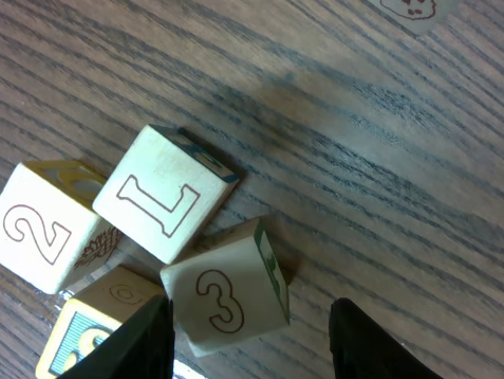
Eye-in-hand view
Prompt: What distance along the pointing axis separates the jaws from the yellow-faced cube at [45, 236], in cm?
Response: 1.4 cm.

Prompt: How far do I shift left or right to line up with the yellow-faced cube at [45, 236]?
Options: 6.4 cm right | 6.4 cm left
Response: 6.4 cm left

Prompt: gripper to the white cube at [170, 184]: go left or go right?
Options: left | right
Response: left

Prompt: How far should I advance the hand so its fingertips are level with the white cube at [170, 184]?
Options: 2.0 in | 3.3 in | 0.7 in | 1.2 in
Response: 0.7 in

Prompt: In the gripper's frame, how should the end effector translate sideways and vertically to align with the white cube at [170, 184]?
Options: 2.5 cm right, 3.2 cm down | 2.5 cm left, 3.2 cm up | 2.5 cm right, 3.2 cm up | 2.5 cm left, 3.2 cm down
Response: 2.5 cm left, 3.2 cm up

